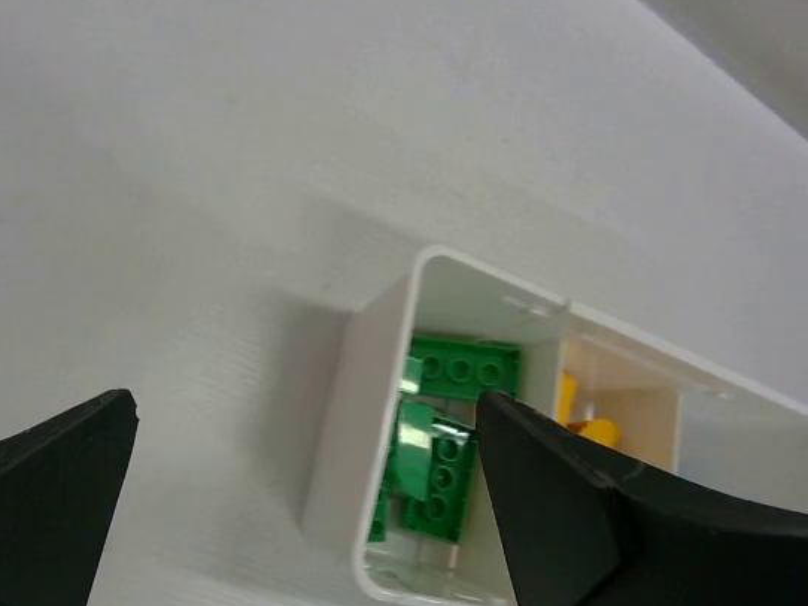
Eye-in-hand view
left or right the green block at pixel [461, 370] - right
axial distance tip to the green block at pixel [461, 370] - 10.5 cm
